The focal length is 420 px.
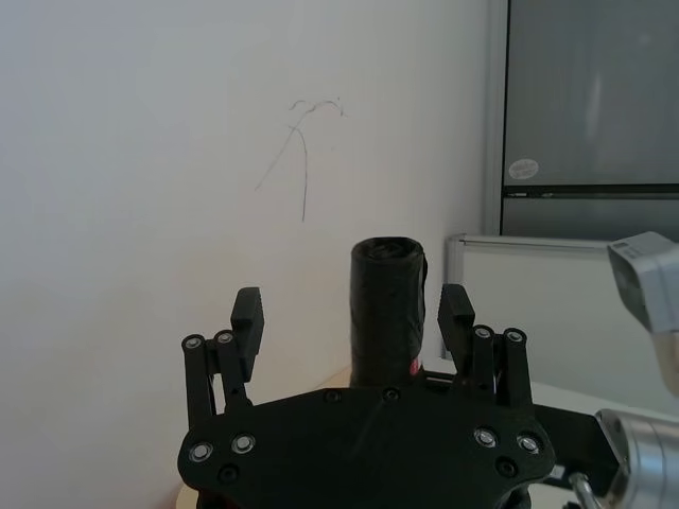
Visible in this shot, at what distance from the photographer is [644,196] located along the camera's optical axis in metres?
0.988

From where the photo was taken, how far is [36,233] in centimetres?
27.3

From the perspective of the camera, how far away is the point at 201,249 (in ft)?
1.279

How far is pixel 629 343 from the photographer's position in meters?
0.804

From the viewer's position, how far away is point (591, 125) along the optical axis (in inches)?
39.85

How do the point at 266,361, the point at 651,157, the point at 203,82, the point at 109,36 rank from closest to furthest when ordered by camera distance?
the point at 109,36, the point at 203,82, the point at 266,361, the point at 651,157

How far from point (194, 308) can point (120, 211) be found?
0.388 feet

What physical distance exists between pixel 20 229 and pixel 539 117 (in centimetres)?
113.0

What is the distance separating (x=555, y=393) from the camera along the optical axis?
35.43 inches

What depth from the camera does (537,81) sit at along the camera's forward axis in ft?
3.449

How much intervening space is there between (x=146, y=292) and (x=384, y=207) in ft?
1.316

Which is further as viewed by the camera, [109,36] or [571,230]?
[571,230]

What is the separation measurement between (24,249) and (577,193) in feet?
3.742

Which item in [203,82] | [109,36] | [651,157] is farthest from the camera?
[651,157]

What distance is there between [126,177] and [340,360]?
41.8 cm

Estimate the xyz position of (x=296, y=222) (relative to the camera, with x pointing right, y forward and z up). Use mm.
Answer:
(-49, 489, 40)

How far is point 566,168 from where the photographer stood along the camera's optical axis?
1.057 metres

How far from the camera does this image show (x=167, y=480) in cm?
38.5

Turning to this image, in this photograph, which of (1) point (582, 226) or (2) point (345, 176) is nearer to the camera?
(2) point (345, 176)

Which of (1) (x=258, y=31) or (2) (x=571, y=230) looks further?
(2) (x=571, y=230)

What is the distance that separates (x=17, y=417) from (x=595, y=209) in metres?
1.174

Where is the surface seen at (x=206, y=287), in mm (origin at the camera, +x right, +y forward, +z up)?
(-128, 404, -31)

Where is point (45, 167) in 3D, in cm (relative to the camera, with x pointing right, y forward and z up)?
(-18.9, 26.6, 5.7)
